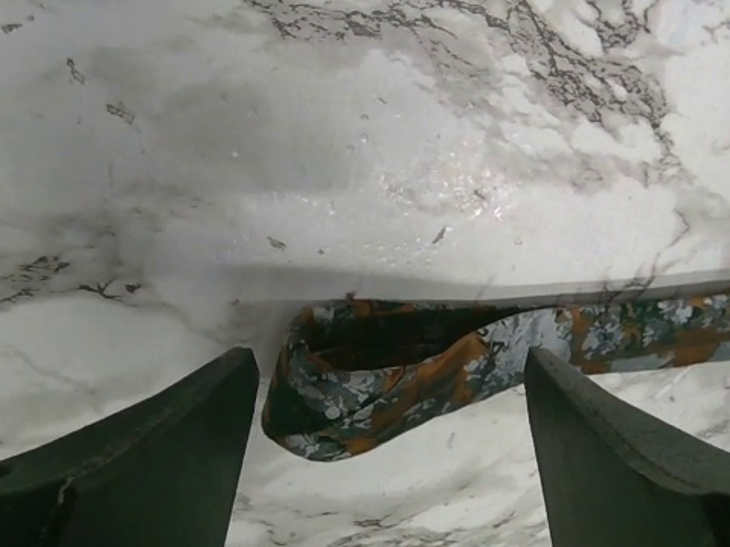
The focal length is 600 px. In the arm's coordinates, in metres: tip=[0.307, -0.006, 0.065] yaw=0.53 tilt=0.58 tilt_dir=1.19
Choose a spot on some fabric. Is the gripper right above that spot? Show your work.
Fabric: pixel (354, 409)
Going straight down, the gripper lands at: (321, 272)
Gap right in the image ~ -0.006 m (measured parallel to the ground, though from here the point appears right of the landing spot)
Gap up in the image ~ -0.024 m
Image right, in the arm's axes = (cos(yaw), sin(yaw)) = (cos(0.53), sin(0.53)) = (0.863, 0.506)
Image up, in the arm's axes = (-sin(yaw), cos(yaw)) = (-0.506, 0.863)
Move = gap right * image right + gap up * image up = -0.006 * (0.863, 0.506) + (-0.024) * (-0.506, 0.863) = (0.007, -0.024) m
Goal = tip + move = (0.307, -0.006) + (0.007, -0.024) = (0.314, -0.030) m
Length of the move = sqrt(0.007**2 + (-0.024)**2) = 0.025 m
Lined up (within 0.02 m)? 0.025 >= 0.02, so no
